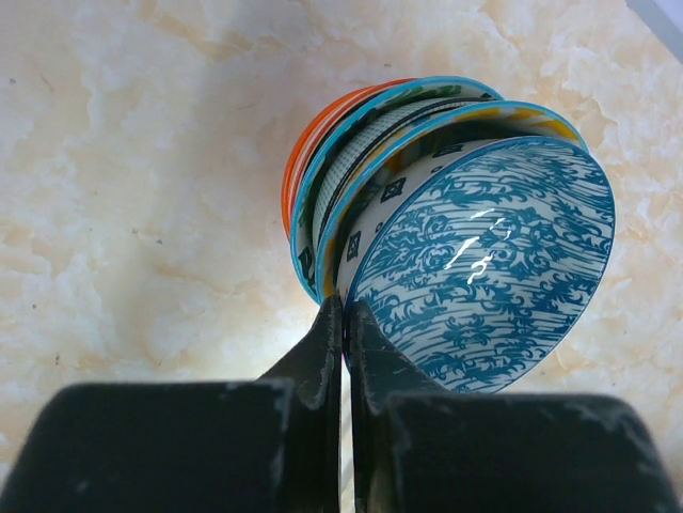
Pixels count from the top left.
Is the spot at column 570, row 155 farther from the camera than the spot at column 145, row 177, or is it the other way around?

spot at column 145, row 177

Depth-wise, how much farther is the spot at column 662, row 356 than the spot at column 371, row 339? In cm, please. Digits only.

28.8

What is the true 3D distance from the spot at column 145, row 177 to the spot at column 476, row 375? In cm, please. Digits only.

20.4

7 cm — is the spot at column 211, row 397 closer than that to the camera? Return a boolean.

True

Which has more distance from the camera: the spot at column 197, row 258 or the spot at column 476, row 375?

spot at column 197, row 258

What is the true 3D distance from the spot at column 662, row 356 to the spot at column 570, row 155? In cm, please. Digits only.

34.8

